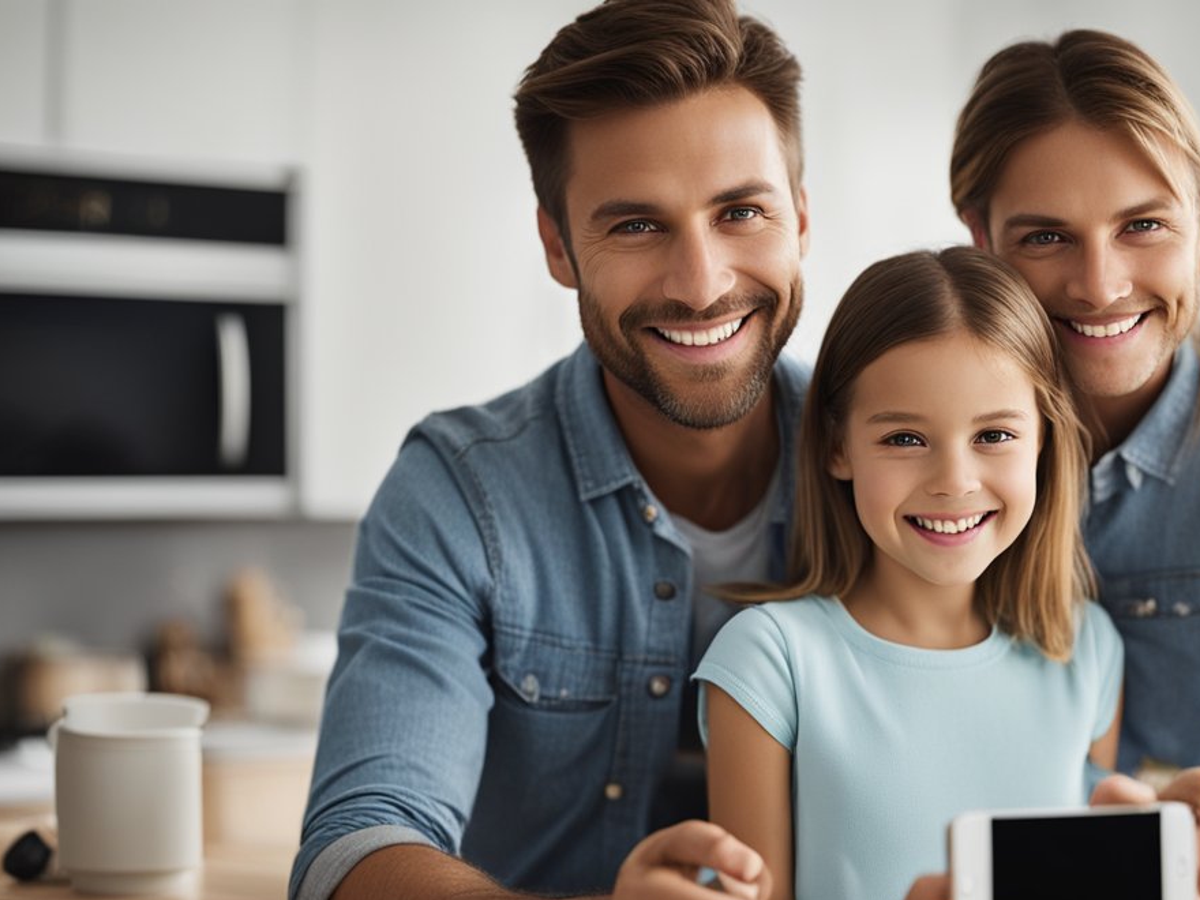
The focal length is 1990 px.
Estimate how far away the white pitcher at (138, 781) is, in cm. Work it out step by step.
Edges: (129, 692), (128, 895)
Physical size: about 18.2 cm
Apparent size = sqrt((129 - 128)^2 + (895 - 692)^2) = 203 px
Depth = focal length * physical size / apparent size = 1990 * 18.2 / 203 = 178.4 cm
